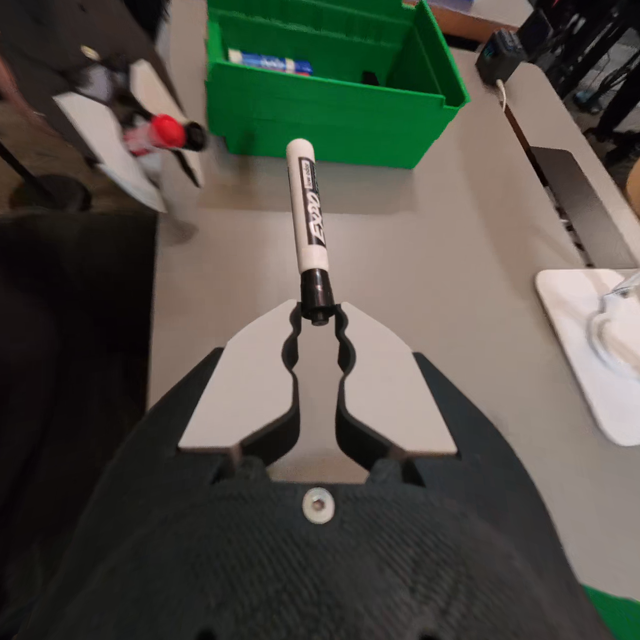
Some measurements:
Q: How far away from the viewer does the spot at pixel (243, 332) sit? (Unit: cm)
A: 10.4
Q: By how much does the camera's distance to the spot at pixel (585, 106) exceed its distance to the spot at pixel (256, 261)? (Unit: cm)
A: 167.6
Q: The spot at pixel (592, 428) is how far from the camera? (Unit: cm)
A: 30.4
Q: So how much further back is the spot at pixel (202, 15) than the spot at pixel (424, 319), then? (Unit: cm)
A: 11.5
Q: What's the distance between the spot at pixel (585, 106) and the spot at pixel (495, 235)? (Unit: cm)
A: 273.8
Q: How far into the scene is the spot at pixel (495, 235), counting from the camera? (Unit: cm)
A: 38.7
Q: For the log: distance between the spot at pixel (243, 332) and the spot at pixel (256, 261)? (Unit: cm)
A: 20.9
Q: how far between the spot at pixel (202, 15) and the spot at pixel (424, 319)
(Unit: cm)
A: 58.8
